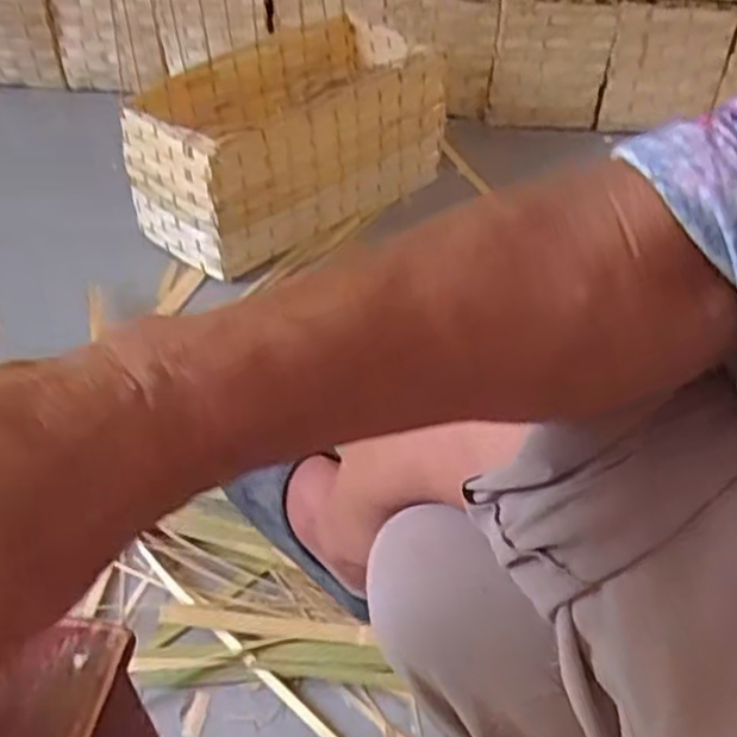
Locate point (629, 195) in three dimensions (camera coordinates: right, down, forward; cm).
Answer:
(8.0, -5.3, 25.9)

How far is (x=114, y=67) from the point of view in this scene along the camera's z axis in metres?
1.58

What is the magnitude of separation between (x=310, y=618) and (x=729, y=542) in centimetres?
57.1

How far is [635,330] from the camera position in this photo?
0.26 m

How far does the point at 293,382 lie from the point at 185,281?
0.97m

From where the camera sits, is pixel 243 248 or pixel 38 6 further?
pixel 38 6

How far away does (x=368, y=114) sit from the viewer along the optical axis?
1169mm

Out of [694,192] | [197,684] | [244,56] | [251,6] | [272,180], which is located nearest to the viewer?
[694,192]

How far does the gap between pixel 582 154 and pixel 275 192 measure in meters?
0.58

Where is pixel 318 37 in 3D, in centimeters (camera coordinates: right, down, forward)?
(-7.6, -50.3, 129.3)

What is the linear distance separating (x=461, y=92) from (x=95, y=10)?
702mm

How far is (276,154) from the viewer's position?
108.4 cm

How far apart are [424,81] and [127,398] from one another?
3.551ft

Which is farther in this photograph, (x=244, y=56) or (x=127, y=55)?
(x=127, y=55)

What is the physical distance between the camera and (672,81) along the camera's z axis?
1330 mm

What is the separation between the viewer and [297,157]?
111.5 cm

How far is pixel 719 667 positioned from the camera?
0.866 ft

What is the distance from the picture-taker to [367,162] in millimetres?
1212

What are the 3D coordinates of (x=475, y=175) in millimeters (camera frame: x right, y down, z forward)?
(175, -315, 1385)

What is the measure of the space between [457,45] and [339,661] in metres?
1.00

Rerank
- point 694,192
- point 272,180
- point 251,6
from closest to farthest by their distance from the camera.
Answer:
1. point 694,192
2. point 272,180
3. point 251,6

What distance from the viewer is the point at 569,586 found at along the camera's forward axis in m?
0.31

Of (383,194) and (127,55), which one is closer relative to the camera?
(383,194)
